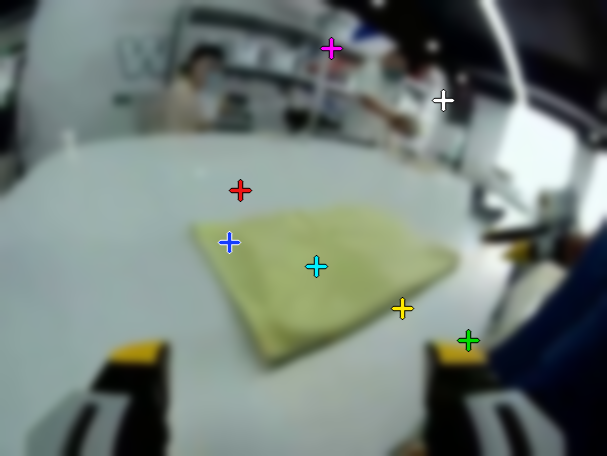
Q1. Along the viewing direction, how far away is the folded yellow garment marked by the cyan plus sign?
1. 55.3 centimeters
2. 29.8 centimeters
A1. 2. 29.8 centimeters

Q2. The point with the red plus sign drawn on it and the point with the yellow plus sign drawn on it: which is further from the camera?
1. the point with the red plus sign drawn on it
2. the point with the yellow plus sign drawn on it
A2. 1. the point with the red plus sign drawn on it

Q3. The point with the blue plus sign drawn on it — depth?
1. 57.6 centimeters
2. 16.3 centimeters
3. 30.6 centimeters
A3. 3. 30.6 centimeters

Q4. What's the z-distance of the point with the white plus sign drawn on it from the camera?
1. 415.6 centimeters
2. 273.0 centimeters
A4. 1. 415.6 centimeters

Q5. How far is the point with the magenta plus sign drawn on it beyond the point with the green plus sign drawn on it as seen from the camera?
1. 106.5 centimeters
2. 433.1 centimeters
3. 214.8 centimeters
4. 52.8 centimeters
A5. 3. 214.8 centimeters

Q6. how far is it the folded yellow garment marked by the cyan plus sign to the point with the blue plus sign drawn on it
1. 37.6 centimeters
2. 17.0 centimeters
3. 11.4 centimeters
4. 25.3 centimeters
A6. 3. 11.4 centimeters

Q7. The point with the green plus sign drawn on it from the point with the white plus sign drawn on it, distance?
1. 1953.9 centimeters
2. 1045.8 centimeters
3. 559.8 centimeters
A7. 3. 559.8 centimeters

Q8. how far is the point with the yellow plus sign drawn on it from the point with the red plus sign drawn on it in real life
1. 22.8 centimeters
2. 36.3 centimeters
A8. 2. 36.3 centimeters

